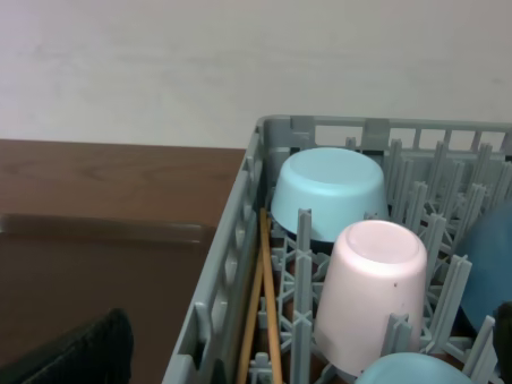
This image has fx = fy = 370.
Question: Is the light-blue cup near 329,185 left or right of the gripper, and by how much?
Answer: Right: 0.019 m

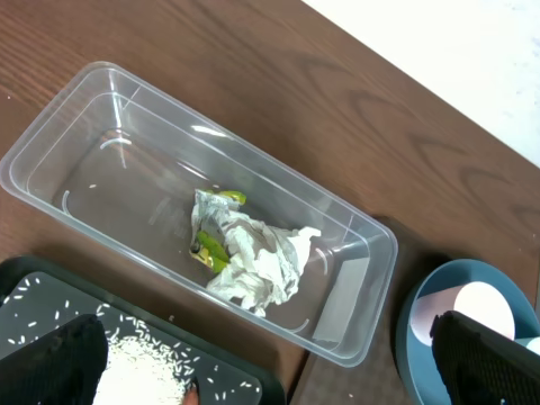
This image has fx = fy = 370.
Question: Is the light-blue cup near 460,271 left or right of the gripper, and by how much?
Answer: Right: 0.235 m

